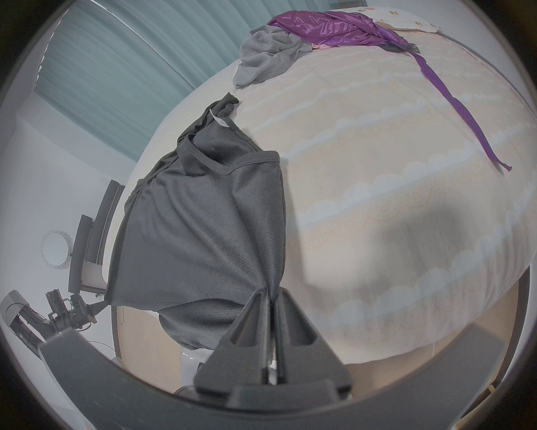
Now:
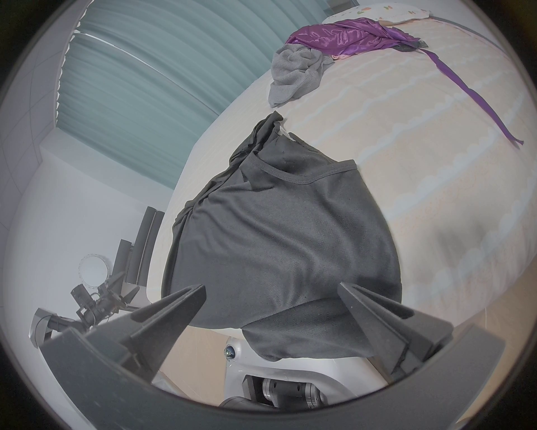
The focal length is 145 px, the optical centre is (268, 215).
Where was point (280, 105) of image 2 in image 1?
[243, 88]
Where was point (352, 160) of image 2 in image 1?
[275, 152]
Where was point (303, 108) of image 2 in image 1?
[260, 93]
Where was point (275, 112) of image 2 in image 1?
[229, 94]
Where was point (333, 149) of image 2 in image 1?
[267, 140]
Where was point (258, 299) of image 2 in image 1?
[172, 289]
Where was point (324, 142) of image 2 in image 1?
[263, 131]
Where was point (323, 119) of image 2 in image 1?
[272, 106]
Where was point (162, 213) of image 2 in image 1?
[123, 188]
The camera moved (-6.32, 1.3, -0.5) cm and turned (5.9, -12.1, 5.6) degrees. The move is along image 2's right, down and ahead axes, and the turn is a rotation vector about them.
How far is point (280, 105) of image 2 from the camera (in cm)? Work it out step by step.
Same point in image 1: (243, 88)
Lens distortion: too large to triangulate
Depth by eye: about 34.6 cm
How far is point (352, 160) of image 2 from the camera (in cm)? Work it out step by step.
Same point in image 1: (275, 152)
Lens distortion: too large to triangulate
Depth by eye: about 14.7 cm
